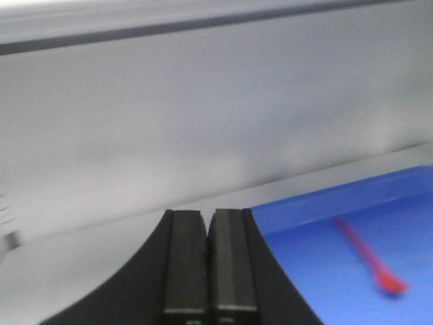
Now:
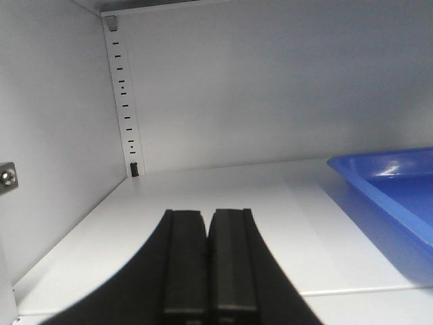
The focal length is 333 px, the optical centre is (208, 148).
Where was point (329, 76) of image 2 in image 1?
[214, 115]
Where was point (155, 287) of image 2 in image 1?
on the gripper
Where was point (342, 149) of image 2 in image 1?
[233, 182]
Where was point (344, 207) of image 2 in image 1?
hidden
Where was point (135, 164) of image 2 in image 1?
[12, 234]
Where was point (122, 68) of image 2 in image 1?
out of view
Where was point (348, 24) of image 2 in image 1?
[226, 63]
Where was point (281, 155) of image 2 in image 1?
[176, 196]
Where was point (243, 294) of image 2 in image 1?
on the gripper
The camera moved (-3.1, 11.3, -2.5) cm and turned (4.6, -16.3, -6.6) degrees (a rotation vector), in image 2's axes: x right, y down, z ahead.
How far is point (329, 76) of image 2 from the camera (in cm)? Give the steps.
Match in image 1: (214, 115)
Lens distortion: small
With the camera's turn undone = (214, 115) rotated by (-4.6, 16.3, 6.6) degrees = (314, 148)
Disparity in y = 148 − 76 = 72 px
Pixels from centre = 148 − 148 = 0 px
Depth = (focal length × move down − pixels from centre × move ahead) / disparity = (333 × 11.3 − 0 × (-2.5)) / 72 = (3762.9 − 0) / 72 = 3762.9 / 72 = 52.3 cm
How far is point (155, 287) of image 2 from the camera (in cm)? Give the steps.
Match in image 1: it moves with the camera, so can't triangulate
Depth by eye ≈ 7.2 cm
